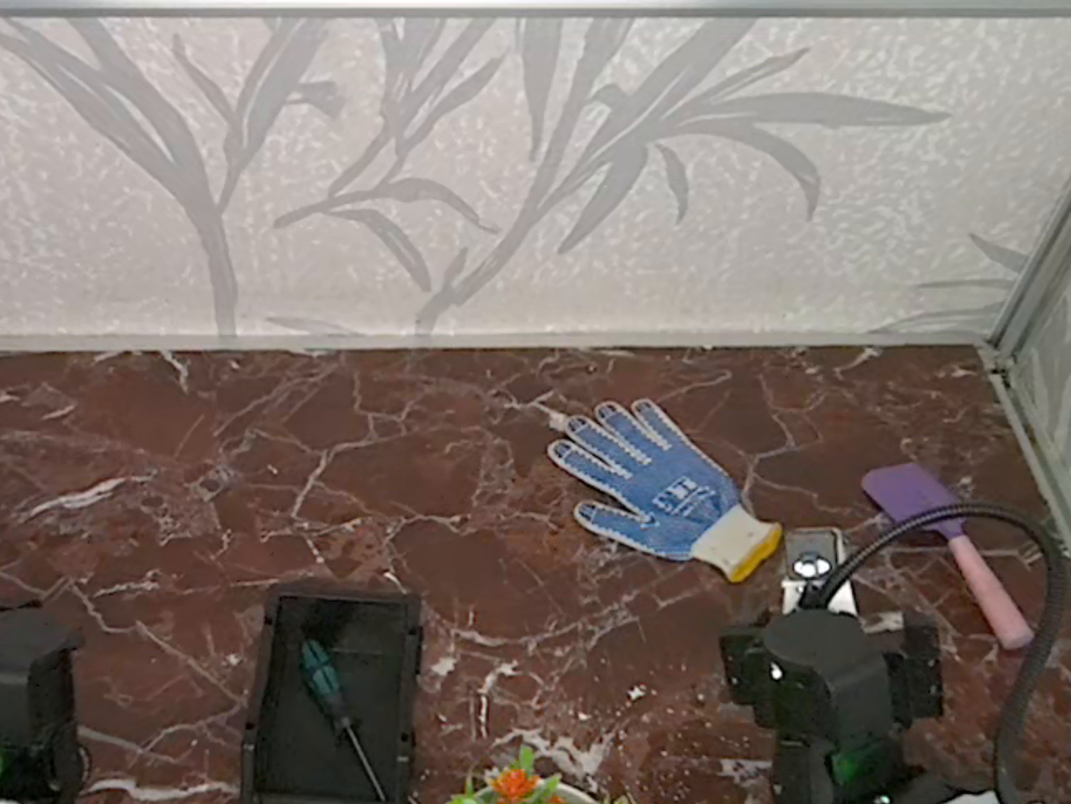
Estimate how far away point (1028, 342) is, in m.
1.244
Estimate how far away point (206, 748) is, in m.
0.957
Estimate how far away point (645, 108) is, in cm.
108.4
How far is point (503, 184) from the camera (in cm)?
114.4
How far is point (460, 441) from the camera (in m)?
1.162
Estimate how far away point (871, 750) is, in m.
0.699
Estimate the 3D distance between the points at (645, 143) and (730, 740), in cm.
52.8
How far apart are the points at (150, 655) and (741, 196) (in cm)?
68.8
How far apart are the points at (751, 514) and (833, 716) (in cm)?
43.9
